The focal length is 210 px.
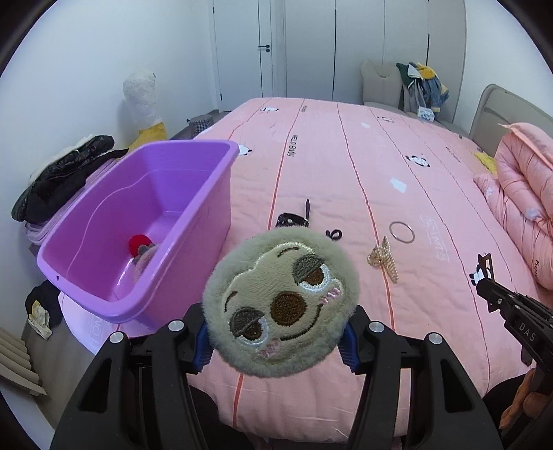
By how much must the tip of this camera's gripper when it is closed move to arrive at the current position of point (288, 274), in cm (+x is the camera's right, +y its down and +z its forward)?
(0.5, -1.8, -4.8)

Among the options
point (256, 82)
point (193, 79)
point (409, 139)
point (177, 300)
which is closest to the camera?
point (177, 300)

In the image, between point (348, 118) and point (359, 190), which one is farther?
point (348, 118)

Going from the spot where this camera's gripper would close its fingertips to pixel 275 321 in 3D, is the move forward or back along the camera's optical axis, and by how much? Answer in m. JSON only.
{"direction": "back", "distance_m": 0.054}

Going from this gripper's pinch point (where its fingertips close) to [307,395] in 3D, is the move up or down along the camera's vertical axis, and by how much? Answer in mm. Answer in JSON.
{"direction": "down", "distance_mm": 201}

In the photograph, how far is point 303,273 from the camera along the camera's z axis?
83mm

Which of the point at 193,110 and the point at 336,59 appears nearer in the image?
the point at 336,59

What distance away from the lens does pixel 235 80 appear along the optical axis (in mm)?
2456

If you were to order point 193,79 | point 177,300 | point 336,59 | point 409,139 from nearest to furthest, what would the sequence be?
point 177,300 < point 409,139 < point 336,59 < point 193,79

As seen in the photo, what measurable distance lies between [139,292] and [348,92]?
246.1 cm

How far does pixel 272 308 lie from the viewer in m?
0.078

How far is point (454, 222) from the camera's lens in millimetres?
487

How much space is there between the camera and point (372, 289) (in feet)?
1.185

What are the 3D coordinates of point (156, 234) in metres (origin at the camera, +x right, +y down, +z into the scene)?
(-0.287, 0.006, 0.448)

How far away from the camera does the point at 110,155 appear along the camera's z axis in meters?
0.893

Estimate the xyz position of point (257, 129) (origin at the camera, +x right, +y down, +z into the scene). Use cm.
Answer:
(-9.0, -46.7, 88.9)

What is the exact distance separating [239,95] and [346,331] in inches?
130.96

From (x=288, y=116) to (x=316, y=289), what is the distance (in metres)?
1.163

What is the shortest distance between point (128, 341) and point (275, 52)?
3.140 m

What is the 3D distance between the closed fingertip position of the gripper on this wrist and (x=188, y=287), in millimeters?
201

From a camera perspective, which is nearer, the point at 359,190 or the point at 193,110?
the point at 359,190

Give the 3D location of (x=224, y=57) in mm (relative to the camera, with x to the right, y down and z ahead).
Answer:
(-750, -2464, 2191)

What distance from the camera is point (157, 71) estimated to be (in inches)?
57.96

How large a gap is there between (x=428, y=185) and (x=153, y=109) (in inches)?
72.95

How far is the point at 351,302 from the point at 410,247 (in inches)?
17.52

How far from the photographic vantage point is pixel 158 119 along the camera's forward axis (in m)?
1.368

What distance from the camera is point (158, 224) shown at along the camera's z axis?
470mm
